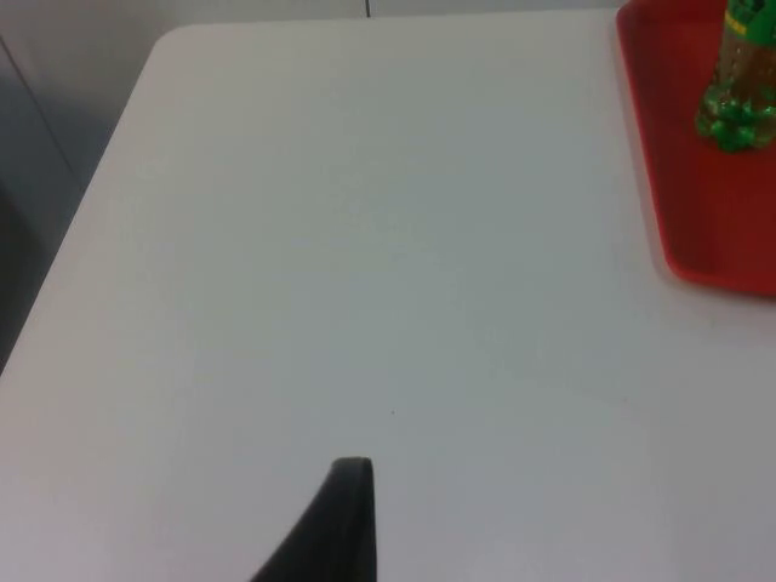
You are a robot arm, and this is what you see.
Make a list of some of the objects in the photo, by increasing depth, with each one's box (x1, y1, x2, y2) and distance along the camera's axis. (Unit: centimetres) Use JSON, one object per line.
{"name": "red tray", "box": [617, 0, 776, 296], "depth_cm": 53.7}
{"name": "green plastic bottle", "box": [696, 0, 776, 152], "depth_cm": 55.4}

